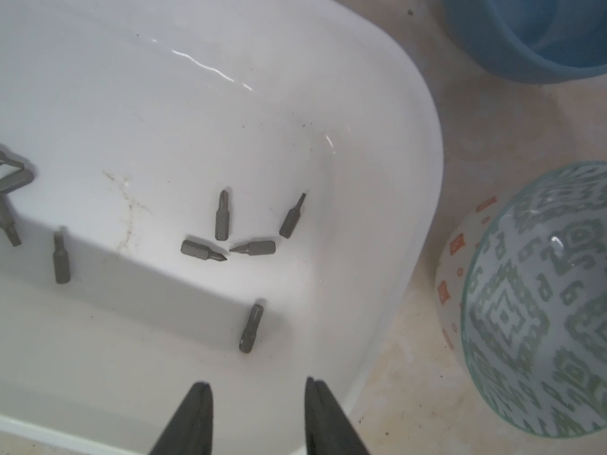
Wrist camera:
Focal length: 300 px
Q: Determine how far the end effector tips are from the grey-patterned bowl @ <577, 294>.
A: 19.2 cm.
Q: Straight-line distance, gripper fingertips to the plain blue bowl @ <559, 2>?
A: 24.6 cm.
